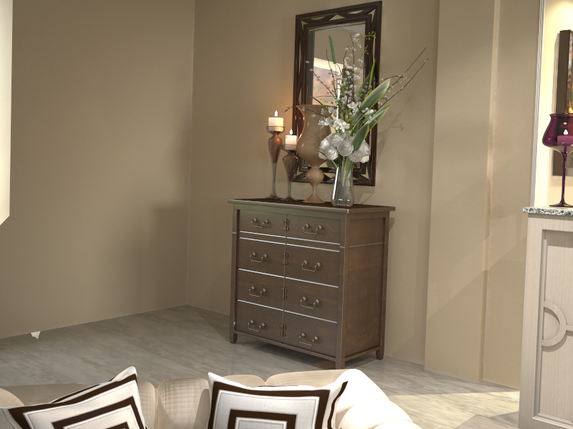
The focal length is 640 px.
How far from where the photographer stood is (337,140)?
3065 mm

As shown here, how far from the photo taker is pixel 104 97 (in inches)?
154

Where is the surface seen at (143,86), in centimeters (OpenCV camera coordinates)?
(-93, -84, 412)

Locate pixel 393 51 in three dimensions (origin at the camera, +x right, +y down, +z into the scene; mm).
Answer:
(568, -865, 3339)

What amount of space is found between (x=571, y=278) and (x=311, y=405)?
5.23 feet

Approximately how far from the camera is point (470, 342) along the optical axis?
305 centimetres

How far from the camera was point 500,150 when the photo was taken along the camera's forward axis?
2975 mm

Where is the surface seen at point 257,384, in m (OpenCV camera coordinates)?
(-0.06, 0.35, 1.33)

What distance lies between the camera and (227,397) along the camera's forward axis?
1218 mm

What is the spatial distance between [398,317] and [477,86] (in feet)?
4.15

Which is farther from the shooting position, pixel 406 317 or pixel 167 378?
pixel 406 317

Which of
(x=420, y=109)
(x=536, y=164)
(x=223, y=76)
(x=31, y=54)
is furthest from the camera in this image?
(x=223, y=76)

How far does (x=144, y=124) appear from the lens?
4.15 m

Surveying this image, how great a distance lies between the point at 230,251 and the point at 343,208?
1.39 metres

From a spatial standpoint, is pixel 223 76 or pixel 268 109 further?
pixel 223 76

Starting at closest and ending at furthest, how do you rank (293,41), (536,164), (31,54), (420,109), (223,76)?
(536,164), (420,109), (31,54), (293,41), (223,76)

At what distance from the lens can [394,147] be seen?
11.0ft

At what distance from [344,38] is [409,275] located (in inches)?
53.9

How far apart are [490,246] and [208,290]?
6.76 feet

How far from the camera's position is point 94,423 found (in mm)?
1071

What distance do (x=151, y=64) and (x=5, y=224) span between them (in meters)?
1.39

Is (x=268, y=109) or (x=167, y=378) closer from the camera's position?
(x=167, y=378)

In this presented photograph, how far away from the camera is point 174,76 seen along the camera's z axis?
430 cm
